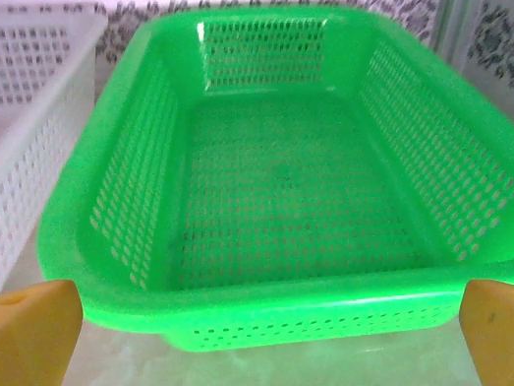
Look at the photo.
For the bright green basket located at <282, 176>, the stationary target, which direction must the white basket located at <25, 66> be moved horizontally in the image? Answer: right
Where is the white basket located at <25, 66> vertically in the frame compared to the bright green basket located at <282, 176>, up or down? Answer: up
